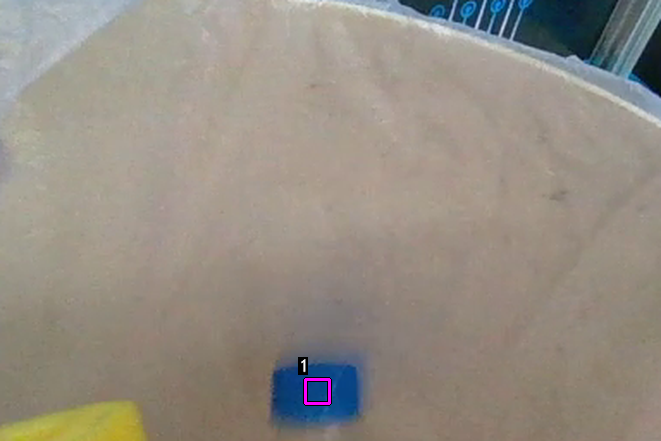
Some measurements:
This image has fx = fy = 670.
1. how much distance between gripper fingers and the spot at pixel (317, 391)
around 14.8 centimeters
